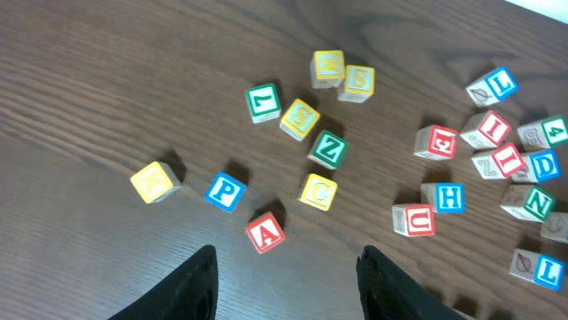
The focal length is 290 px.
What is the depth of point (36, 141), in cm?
30.0
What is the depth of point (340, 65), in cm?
30.1
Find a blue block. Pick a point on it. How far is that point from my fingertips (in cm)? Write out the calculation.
Where the fingertips would meet: pixel (283, 262), depth ~ 9.5 cm
Blue block: pixel (225, 191), depth ~ 28.1 cm
Ahead = object depth - fingertip depth = 28.1 - 9.5 = 18.6 cm
Right of the fingertips ~ -5.7 cm
Down from the fingertips ~ -0.4 cm
Straight-line distance = sqrt(ahead**2 + right**2 + down**2) = sqrt(18.6**2 + (-5.7)**2 + (-0.4)**2) = 19.5 cm
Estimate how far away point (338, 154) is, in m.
0.293
